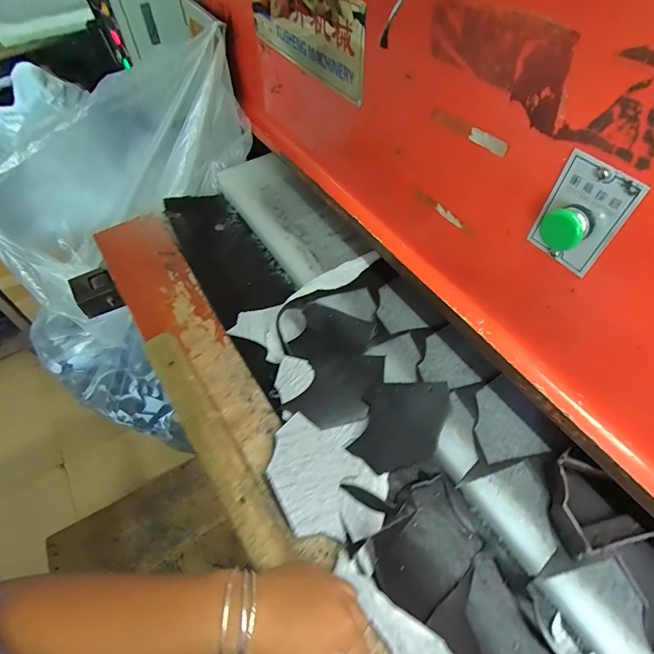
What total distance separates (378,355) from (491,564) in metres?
0.260

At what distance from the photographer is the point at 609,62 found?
0.256 m

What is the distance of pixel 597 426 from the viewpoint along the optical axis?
0.393m

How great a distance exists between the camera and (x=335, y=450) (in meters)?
0.474

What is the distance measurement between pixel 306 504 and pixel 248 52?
0.713m

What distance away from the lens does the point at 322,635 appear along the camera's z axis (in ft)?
0.956

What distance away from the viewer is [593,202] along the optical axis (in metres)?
0.307

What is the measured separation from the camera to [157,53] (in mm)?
1036

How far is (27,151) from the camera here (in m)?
0.657

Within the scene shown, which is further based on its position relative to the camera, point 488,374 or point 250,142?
point 250,142

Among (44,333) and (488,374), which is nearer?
(488,374)

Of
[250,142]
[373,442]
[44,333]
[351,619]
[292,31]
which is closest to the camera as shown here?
[351,619]

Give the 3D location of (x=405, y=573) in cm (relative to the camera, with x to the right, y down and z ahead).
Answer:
(8.1, 25.3, 40.7)

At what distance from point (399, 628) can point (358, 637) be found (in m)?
0.083

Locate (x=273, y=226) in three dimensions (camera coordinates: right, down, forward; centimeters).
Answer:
(-9.3, -17.4, 68.3)

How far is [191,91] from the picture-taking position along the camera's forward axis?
69.0cm

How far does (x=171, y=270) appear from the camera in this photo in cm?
63.4

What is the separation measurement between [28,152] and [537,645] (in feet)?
3.169

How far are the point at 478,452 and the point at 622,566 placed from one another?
16.0 centimetres

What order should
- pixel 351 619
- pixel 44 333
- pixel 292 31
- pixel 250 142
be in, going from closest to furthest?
1. pixel 351 619
2. pixel 292 31
3. pixel 250 142
4. pixel 44 333

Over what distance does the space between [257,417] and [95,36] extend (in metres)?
1.260

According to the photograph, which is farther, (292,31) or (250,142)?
(250,142)

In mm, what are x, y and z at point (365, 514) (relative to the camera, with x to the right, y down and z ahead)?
(42, 204, 431)
